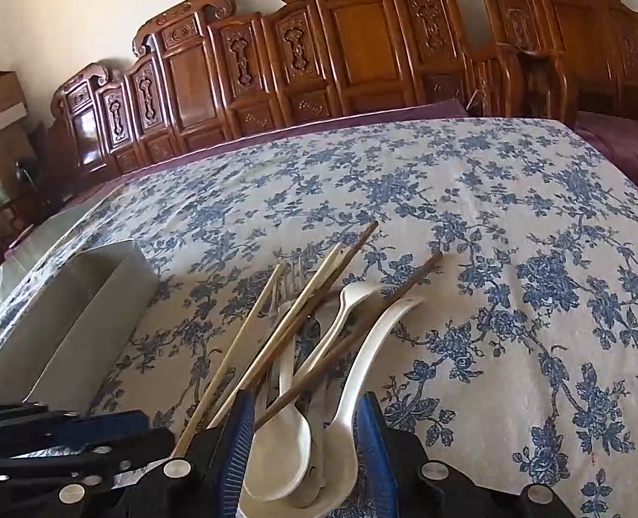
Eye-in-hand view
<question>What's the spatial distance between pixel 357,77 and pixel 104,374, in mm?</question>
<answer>1215 mm.</answer>
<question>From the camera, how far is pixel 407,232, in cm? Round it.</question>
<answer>31 cm.</answer>
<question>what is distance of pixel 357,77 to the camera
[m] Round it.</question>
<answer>1.15 m.</answer>
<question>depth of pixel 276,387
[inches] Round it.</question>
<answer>8 in.</answer>
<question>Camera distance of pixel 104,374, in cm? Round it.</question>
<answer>24 cm.</answer>
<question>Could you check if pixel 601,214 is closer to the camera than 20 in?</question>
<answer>Yes.</answer>
